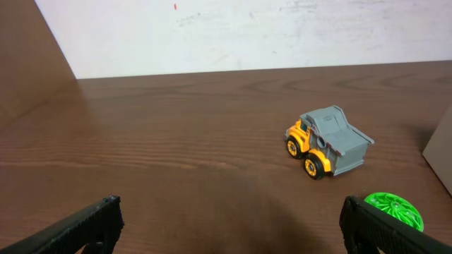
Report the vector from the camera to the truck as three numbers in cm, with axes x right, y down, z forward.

(11.5, 1.7, 26.7)

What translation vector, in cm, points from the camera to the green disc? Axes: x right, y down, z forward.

(16.8, 7.8, 23.6)

